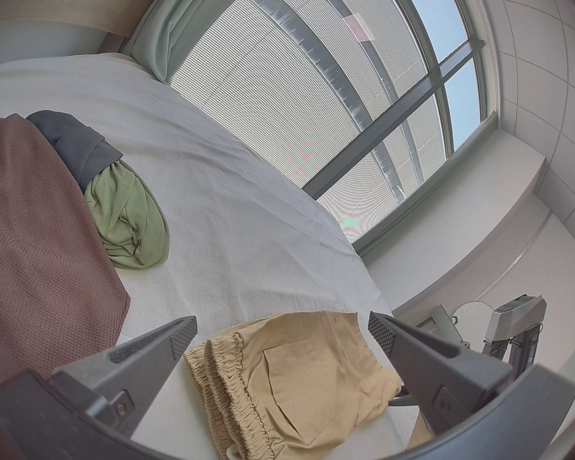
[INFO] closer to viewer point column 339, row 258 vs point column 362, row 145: point column 339, row 258
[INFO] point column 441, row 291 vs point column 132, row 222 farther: point column 441, row 291
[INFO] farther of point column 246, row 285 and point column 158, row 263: point column 246, row 285
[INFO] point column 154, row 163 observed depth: 285 mm
